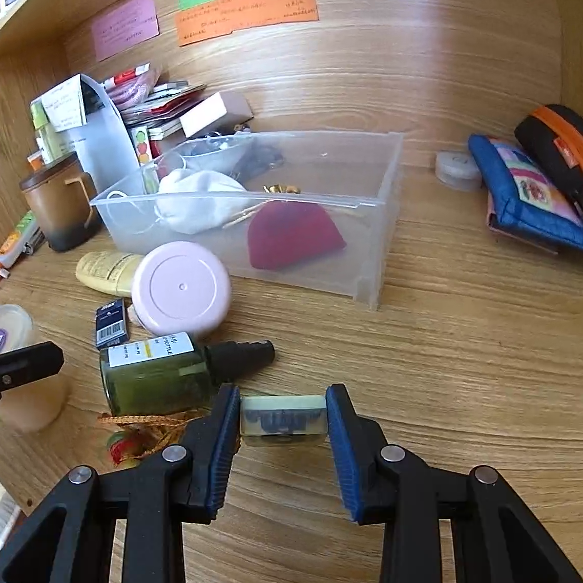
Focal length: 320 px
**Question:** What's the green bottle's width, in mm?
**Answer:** approximately 37 mm

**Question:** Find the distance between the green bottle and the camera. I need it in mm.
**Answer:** approximately 139 mm

